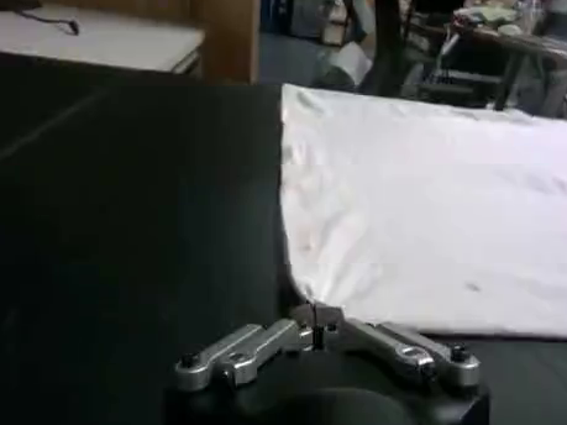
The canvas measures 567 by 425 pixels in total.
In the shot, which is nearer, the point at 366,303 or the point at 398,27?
the point at 366,303

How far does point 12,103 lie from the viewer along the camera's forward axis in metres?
0.463

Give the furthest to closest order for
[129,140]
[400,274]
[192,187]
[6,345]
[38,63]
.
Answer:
[38,63] > [129,140] > [192,187] > [400,274] > [6,345]

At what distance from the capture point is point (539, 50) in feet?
5.128

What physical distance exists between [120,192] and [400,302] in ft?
0.759

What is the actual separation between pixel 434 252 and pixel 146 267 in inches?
7.60

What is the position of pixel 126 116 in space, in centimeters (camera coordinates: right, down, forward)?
(-17.8, -10.9, 46.7)

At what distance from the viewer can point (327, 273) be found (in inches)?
10.11

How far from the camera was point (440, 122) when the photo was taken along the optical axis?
56.5 centimetres

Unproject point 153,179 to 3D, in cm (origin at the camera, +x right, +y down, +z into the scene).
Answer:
(-11.1, -2.8, 35.1)

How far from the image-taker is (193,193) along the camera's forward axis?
341 millimetres

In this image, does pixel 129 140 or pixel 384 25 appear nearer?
pixel 129 140

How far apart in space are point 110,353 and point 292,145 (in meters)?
0.296

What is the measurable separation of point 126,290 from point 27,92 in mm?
389

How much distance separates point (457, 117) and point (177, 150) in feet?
1.359

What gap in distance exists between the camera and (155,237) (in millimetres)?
285

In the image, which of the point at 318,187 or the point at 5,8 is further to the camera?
the point at 5,8

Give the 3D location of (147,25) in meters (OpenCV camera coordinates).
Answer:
(-0.343, -0.473, 1.036)

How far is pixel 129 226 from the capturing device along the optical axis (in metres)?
0.292

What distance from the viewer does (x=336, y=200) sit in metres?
0.351

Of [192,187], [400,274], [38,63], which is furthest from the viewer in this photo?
[38,63]

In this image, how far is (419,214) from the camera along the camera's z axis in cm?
34.0

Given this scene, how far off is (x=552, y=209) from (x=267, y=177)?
0.260m
